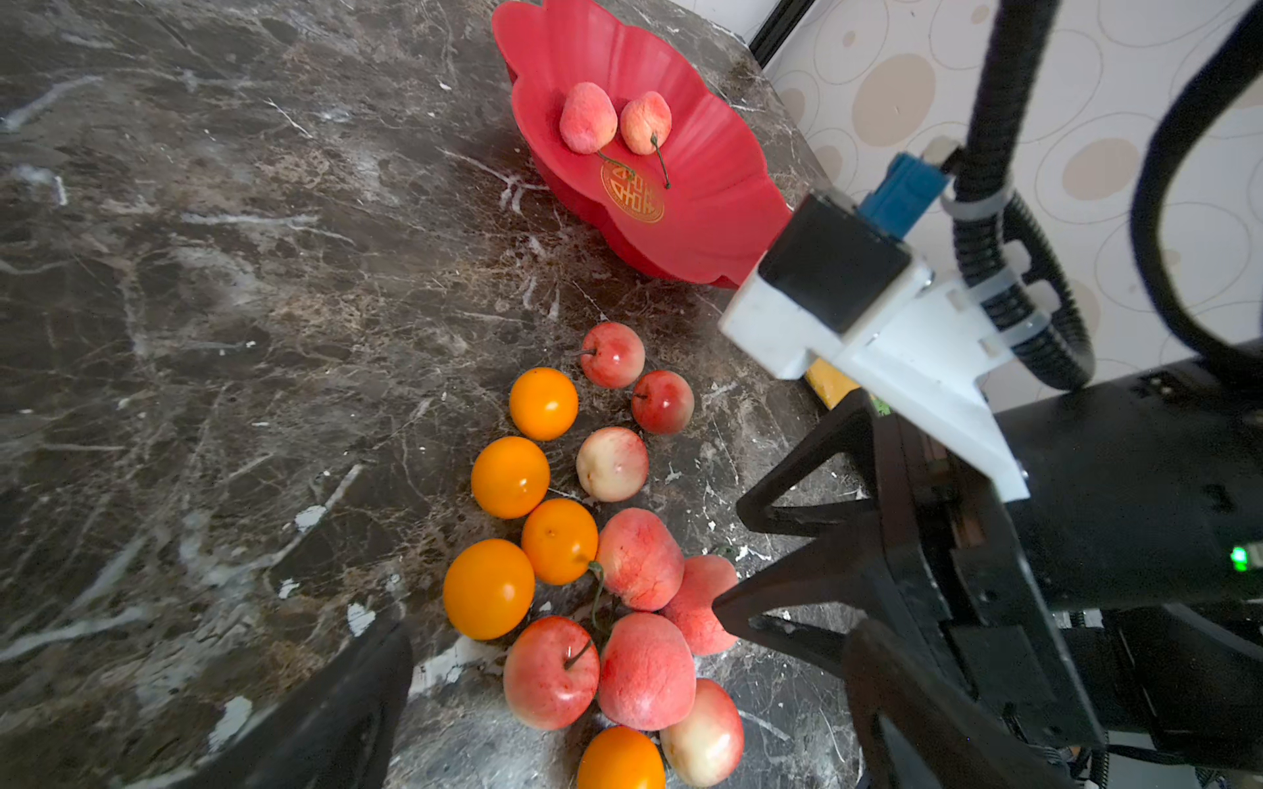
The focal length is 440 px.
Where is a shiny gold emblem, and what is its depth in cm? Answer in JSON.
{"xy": [629, 190], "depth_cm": 35.3}
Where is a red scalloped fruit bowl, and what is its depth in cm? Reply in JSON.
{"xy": [694, 231], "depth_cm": 37.7}
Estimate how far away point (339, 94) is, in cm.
24.6
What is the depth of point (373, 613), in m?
0.16
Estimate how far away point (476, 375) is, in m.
0.22
